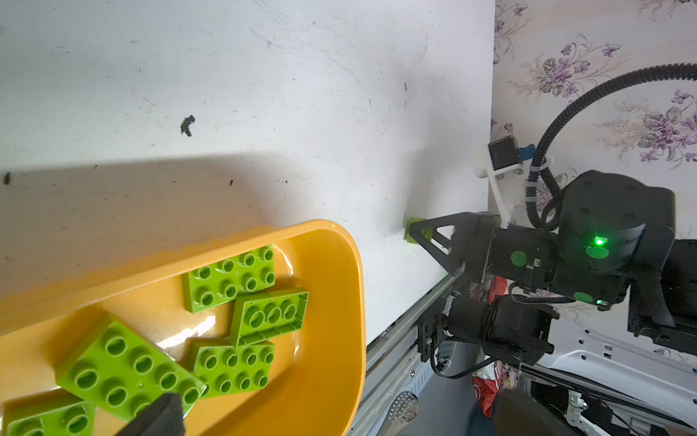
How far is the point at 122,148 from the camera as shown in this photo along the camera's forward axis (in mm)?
171

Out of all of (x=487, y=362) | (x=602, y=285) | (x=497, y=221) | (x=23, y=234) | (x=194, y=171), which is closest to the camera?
(x=23, y=234)

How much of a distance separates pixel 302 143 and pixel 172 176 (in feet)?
0.35

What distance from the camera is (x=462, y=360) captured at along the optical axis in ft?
1.95

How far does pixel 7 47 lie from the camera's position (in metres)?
0.14

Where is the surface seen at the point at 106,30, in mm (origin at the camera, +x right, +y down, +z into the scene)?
(-121, -88, 161)

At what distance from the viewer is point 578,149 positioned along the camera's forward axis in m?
0.66

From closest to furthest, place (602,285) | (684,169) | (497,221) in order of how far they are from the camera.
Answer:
(602,285)
(497,221)
(684,169)

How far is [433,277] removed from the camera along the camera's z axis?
507 millimetres

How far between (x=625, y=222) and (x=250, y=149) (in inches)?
11.25

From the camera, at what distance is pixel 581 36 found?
62.1cm

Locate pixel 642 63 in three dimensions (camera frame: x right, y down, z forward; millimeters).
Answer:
(515, -254, 580)

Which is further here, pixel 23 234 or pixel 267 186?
pixel 267 186

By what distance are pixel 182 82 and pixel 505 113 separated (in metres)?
0.71

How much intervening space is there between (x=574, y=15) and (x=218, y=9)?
0.70m

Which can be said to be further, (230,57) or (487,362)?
(487,362)

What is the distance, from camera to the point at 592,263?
0.901 ft

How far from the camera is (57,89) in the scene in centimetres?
14.9

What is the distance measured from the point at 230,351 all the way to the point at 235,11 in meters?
0.21

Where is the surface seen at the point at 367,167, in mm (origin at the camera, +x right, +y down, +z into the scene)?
(19, -49, 342)

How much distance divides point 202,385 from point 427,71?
408 millimetres

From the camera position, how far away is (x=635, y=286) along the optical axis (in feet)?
0.92

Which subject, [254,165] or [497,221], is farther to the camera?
[497,221]
